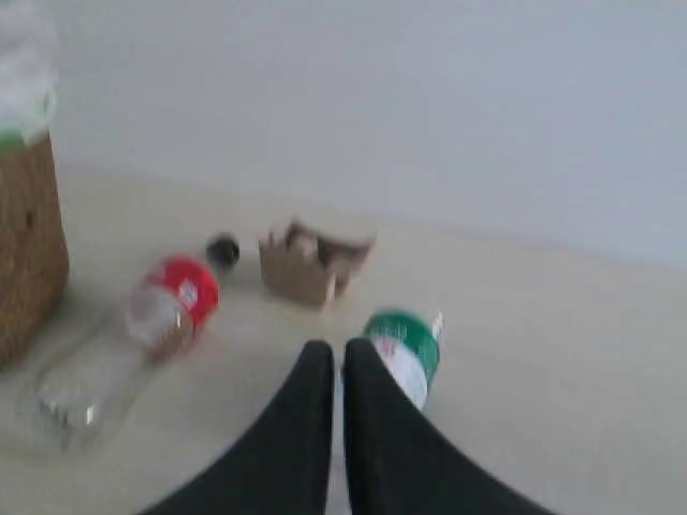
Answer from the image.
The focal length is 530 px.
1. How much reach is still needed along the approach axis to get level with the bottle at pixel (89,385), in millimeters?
~230 mm
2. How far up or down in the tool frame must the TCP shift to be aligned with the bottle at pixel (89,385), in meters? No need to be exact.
down by 0.17 m
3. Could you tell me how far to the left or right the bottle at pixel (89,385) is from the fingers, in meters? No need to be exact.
left by 0.18 m
